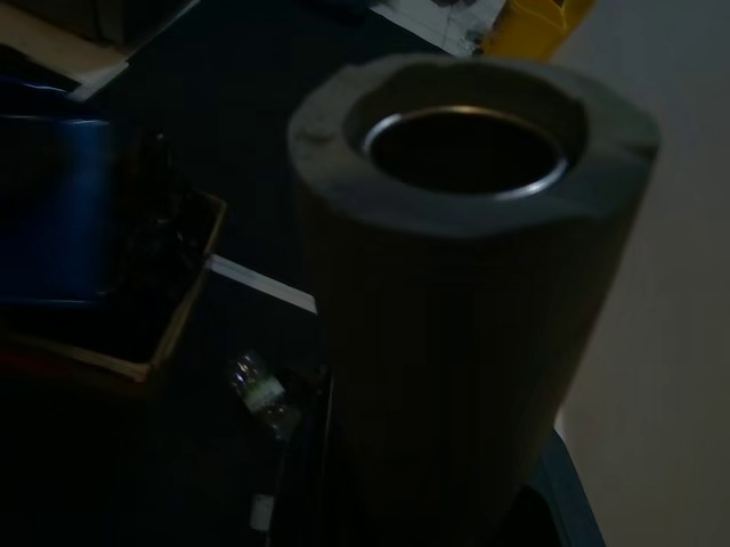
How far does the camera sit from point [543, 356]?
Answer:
4.7 centimeters
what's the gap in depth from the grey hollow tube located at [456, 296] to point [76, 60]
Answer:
97.3 centimeters
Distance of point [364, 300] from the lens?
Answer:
4.5 centimeters
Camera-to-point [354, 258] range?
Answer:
4.2 centimeters
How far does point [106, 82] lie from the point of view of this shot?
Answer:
101.0 centimeters
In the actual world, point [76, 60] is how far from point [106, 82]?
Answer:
8.3 centimeters
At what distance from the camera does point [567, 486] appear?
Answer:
6.6 centimeters
